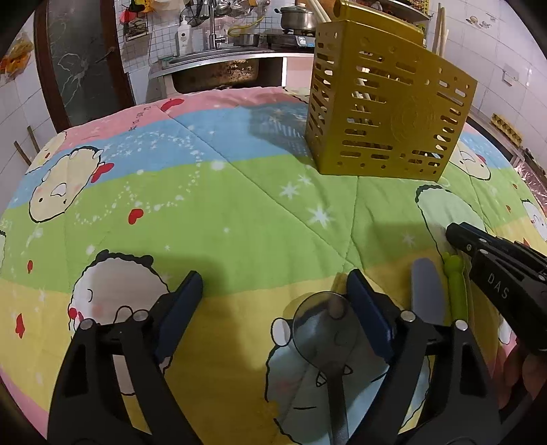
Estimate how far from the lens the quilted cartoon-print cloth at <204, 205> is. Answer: The range from the camera to the quilted cartoon-print cloth at <204, 205> is 14.8cm.
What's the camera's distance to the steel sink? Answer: From the lens, the steel sink is about 72.8cm away.
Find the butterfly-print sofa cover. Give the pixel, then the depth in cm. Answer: I'd need a view that shows the butterfly-print sofa cover, and this one doesn't.
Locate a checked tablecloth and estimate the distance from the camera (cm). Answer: I can't see the checked tablecloth here.
